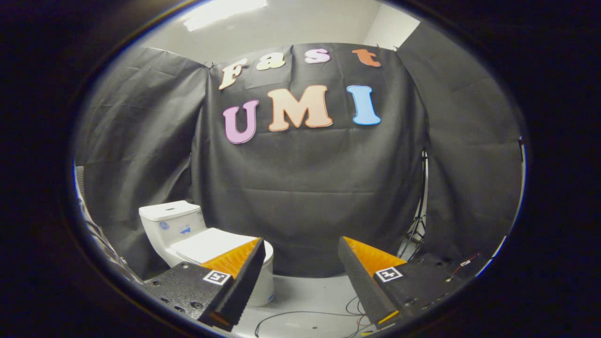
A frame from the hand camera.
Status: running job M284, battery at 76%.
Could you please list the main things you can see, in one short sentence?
I can see a white toilet, colourful letters on black curtains, some cables on the floor and two gripper fingers.
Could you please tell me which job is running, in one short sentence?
The running job is M284.
Give the 3D distance separating the point located at <420, 220> and the spot at <418, 213>.
~3.2 inches
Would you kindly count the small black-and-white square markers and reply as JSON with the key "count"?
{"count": 2}
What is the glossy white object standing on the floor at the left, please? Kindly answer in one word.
Toilet
